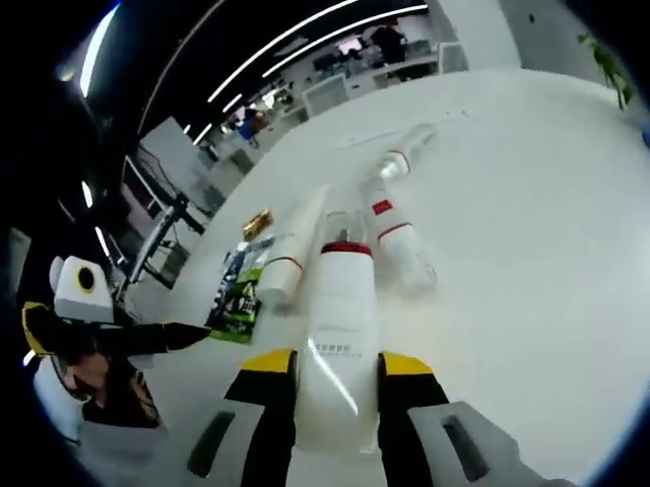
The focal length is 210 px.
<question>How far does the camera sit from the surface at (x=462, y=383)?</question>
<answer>9.1 cm, roughly.</answer>
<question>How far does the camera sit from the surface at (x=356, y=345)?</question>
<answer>9.2 cm, roughly.</answer>
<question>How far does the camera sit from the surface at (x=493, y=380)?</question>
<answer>8.1 cm, roughly.</answer>
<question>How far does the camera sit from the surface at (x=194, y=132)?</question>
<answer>374.3 cm, roughly.</answer>
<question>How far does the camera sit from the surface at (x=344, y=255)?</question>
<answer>12.7 cm, roughly.</answer>
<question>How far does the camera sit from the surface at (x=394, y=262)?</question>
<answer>14.3 cm, roughly.</answer>
